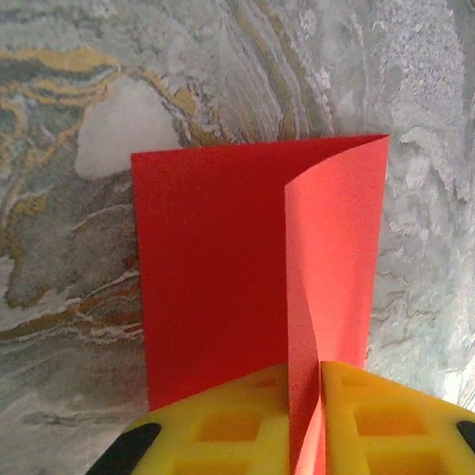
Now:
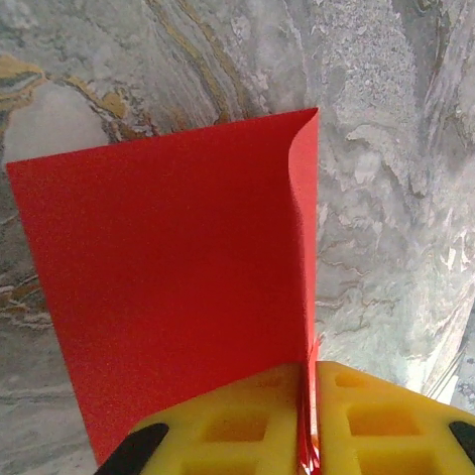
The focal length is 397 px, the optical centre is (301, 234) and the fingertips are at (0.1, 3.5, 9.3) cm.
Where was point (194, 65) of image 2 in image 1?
[262, 60]
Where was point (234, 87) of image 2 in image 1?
[299, 85]
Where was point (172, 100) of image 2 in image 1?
[241, 97]
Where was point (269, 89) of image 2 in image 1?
[331, 88]
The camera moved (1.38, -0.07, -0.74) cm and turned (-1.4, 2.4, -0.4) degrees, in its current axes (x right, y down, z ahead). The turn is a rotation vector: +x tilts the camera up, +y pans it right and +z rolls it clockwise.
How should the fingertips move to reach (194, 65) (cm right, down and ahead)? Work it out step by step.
In image 1: (262, 60)
Lens distortion: small
Corrected for the turn = (262, 60) rotated by (1.4, -2.4, 0.4) degrees = (246, 47)
Parallax in x = 246 - 194 = 52 px
Pixels from centre = 246 - 301 = -55 px
Depth = (focal length * move right - pixels from centre * move ahead) / parallax = (397 * 1.38 - (-55) * (-0.74)) / 52 = (547.86 - 40.7) / 52 = 507.16 / 52 = 9.8 cm
Right of the camera = (x - centre x) * depth / focal length = (194 - 301) * 9.8 / 397 = -2.6 cm
Down from the camera = (y - centre y) * depth / focal length = (65 - 234) * 9.8 / 397 = -4.2 cm
From the fingertips = (right, down, depth) - fingertips = (-2.6, -4.2, 9.8) - (0.1, 3.5, 9.3) = (-2.7, -7.7, 0.5) cm
Between the fingers? no
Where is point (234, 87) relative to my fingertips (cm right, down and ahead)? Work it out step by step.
In image 1: (299, 85)
Lens distortion: small
Corrected for the turn = (299, 85) rotated by (1.4, -2.4, 0.4) degrees = (283, 74)
Parallax in x = 283 - 234 = 49 px
Pixels from centre = 283 - 301 = -18 px
Depth = (focal length * move right - pixels from centre * move ahead) / parallax = (397 * 1.38 - (-18) * (-0.74)) / 49 = (547.86 - 13.32) / 49 = 534.54 / 49 = 10.9 cm
Right of the camera = (x - centre x) * depth / focal length = (234 - 301) * 10.9 / 397 = -1.8 cm
Down from the camera = (y - centre y) * depth / focal length = (87 - 234) * 10.9 / 397 = -4.0 cm
From the fingertips = (right, down, depth) - fingertips = (-1.8, -4.0, 10.9) - (0.1, 3.5, 9.3) = (-1.9, -7.5, 1.6) cm
Between the fingers? no
